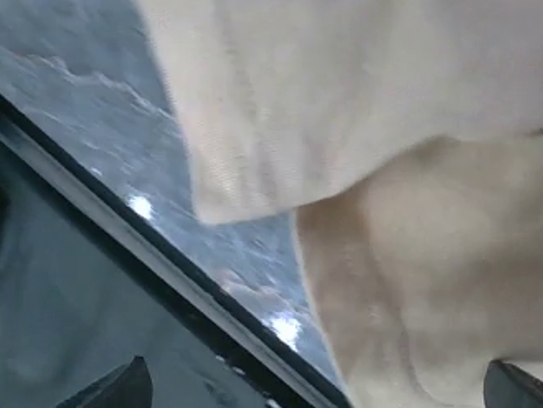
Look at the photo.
- How far left or right should I steer the arm to line up with the tan cloth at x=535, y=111, in cm?
= 5.2 right
- What is the forward (approach-axis) distance from the jaw tips to the tan cloth, in cm?
= 4.8
